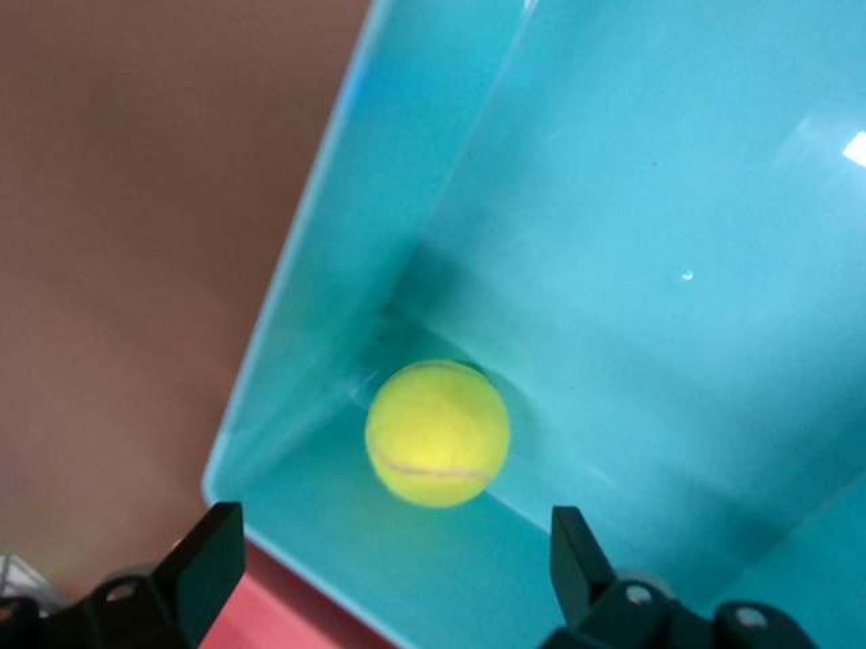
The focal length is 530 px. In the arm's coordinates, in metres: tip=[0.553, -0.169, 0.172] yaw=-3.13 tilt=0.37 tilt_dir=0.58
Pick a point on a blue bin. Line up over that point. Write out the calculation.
Blue bin: at (651, 242)
Where the gripper would land: (496, 352)
Error right in the picture ≈ 0.077 m
Error up in the picture ≈ 0.066 m
Picture right, in the arm's axes = (cos(yaw), sin(yaw)) = (cos(-3.13), sin(-3.13)) = (-1.000, -0.012)
Picture up, in the arm's axes = (-sin(yaw), cos(yaw)) = (0.012, -1.000)
Move = error right × picture right + error up × picture up = 0.077 × (-1.000, -0.012) + 0.066 × (0.012, -1.000) = (-0.076, -0.067) m
Goal = tip + move = (0.553, -0.169) + (-0.076, -0.067) = (0.477, -0.236) m
Length of the move = √((-0.076)² + (-0.067)²) = 0.101 m
Lined up before moving (within 0.02 m)? 0.101 ≥ 0.02, so no
